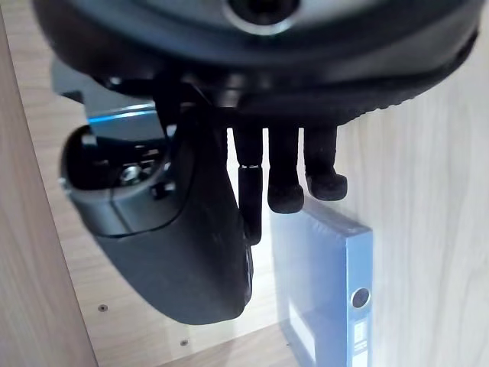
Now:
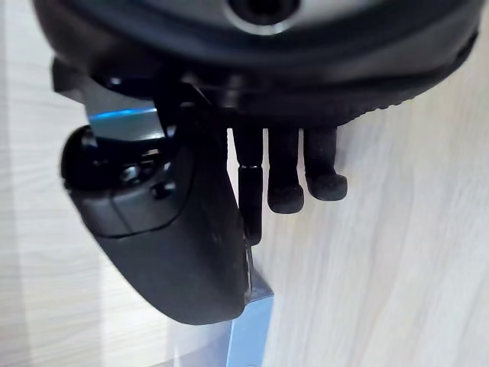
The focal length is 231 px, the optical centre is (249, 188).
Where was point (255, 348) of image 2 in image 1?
[365, 274]
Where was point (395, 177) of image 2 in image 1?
[460, 111]
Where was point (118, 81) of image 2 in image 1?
on the gripper
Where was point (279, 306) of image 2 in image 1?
[380, 240]
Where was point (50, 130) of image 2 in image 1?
hidden
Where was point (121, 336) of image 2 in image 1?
hidden
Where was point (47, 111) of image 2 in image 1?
hidden
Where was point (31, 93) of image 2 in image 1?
hidden
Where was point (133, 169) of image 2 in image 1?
on the gripper
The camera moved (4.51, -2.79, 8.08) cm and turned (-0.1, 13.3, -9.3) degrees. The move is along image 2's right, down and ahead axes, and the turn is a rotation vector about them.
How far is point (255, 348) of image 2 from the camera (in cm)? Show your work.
In image 1: (365, 274)
Lens distortion: small
With the camera's turn undone = (365, 274) rotated by (0.1, -13.3, 9.3) degrees = (290, 279)
Parallax in y = 279 - 348 = -69 px
Pixels from centre = 279 - 188 = 91 px
Depth = (focal length × move down - pixels from centre × move ahead) / parallax = (231 × (-2.79) - 91 × 8.08) / (-69) = (-644.49 - 735.28) / (-69) = -1379.77 / (-69) = 20.0 cm
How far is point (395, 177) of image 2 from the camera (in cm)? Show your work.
In image 1: (460, 111)
Lens distortion: small
With the camera's turn undone = (460, 111) rotated by (0.1, -13.3, 9.3) degrees = (385, 148)
Parallax in y = 148 - 177 = -29 px
Pixels from centre = 148 - 188 = -40 px
Depth = (focal length × move down - pixels from centre × move ahead) / parallax = (231 × (-2.79) - (-40) × 8.08) / (-29) = (-644.49 - (-323.2)) / (-29) = -321.29 / (-29) = 11.1 cm
